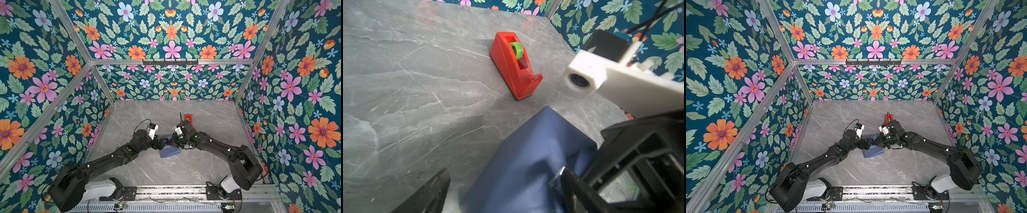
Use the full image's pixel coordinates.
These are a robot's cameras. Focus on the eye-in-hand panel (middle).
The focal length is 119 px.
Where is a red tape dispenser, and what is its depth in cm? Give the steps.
Location: (515, 66)
Edges: (500, 73), (527, 55)
Apparent span = sqrt((527 - 500)^2 + (73 - 55)^2) = 32 px
True span ≈ 8.1 cm
Depth = focal length * true span / apparent span = 119 * 8.1 / 32 = 30.1 cm
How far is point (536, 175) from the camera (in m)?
0.098
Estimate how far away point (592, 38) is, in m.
0.107
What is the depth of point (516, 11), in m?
0.562
